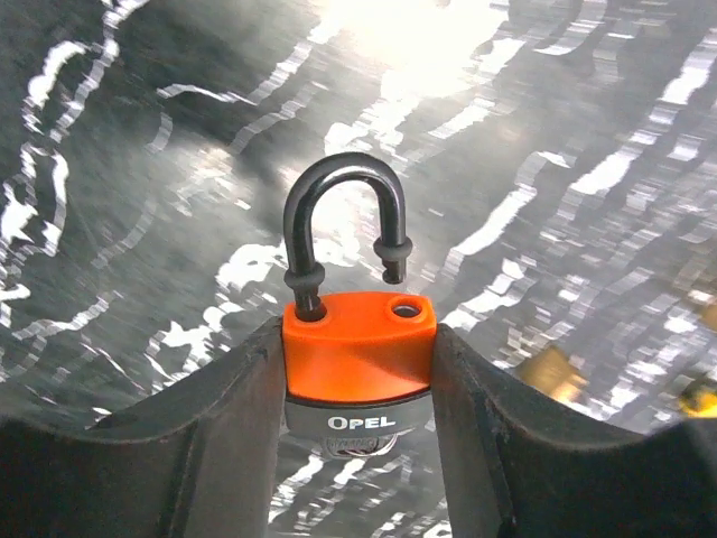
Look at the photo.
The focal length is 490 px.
**Question:** From the camera's point of view, is pixel (x=454, y=240) or pixel (x=593, y=53) farther away?
1. pixel (x=593, y=53) 2. pixel (x=454, y=240)
**Answer:** 2

**Question:** Please compute the straight-line distance between pixel (x=149, y=317) and pixel (x=236, y=286).
1. 9 cm 2. 4 cm
**Answer:** 2

**Question:** Which is farther away in this picture, pixel (x=299, y=239) or pixel (x=149, y=317)?
1. pixel (x=149, y=317) 2. pixel (x=299, y=239)
**Answer:** 1

**Question:** How far from pixel (x=593, y=53) is pixel (x=454, y=240)?
1. 5 cm 2. 11 cm
**Answer:** 2

**Question:** Distance between pixel (x=299, y=239) and pixel (x=468, y=50) please
1. 58 cm 2. 125 cm 3. 12 cm 4. 27 cm
**Answer:** 3

